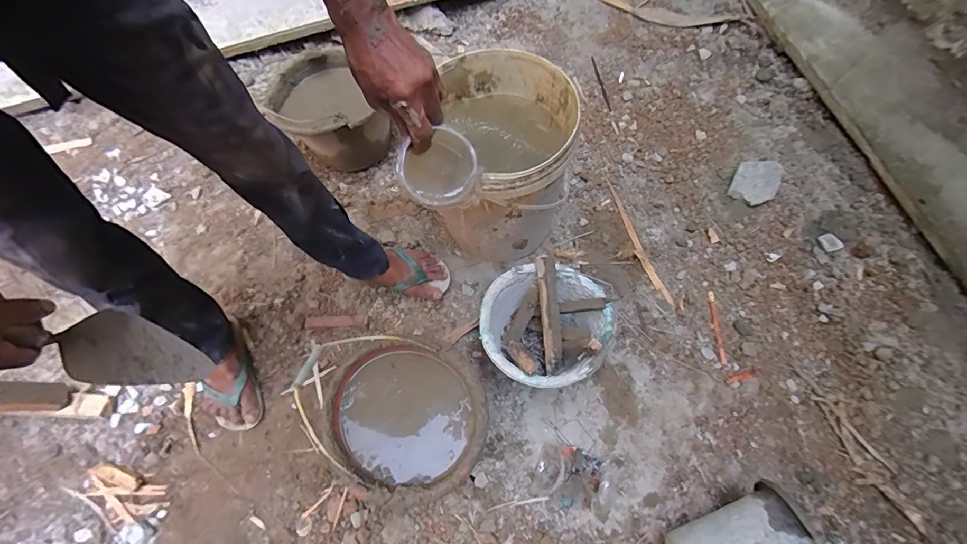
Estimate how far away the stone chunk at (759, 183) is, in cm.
109.3
